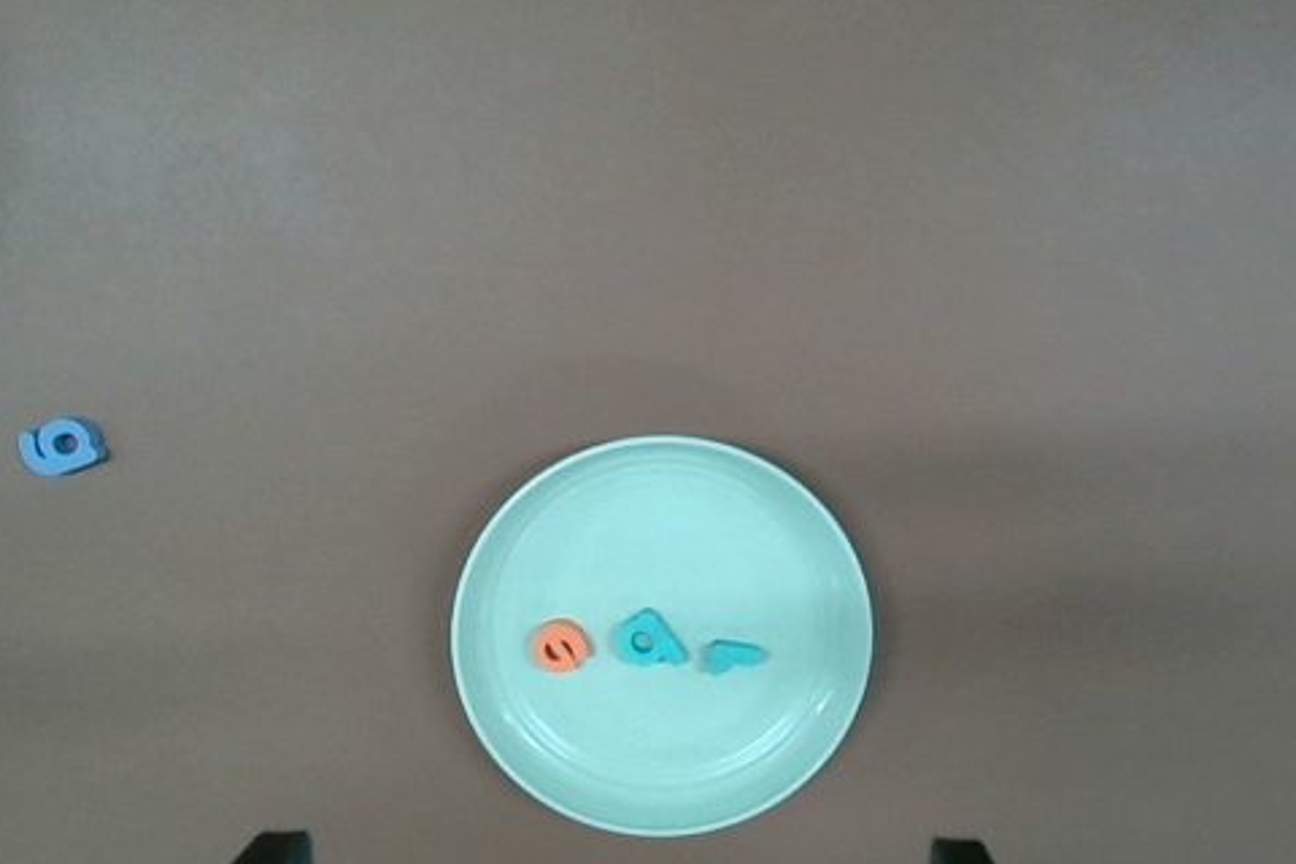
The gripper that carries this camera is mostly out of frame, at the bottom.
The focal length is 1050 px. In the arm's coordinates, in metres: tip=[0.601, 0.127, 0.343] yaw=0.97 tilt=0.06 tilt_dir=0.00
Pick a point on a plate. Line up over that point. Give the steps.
Plate: at (689, 530)
Spot straight below the gripper: (646, 490)
Offset right in the image ≈ 0.021 m
Offset up in the image ≈ -0.021 m
Image right, in the arm's axes = (cos(yaw), sin(yaw)) = (cos(0.97), sin(0.97)) = (0.565, 0.825)
Image up, in the arm's axes = (-sin(yaw), cos(yaw)) = (-0.825, 0.565)
Move = offset right × image right + offset up × image up = 0.021 × (0.565, 0.825) + (-0.021) × (-0.825, 0.565) = (0.029, 0.005) m
Goal = tip + move = (0.601, 0.127) + (0.029, 0.005) = (0.630, 0.132) m
Distance to move = √(0.029² + 0.005²) = 0.029 m
Lined up to begin with (within 0.02 m)? 0.029 ≥ 0.02, so no
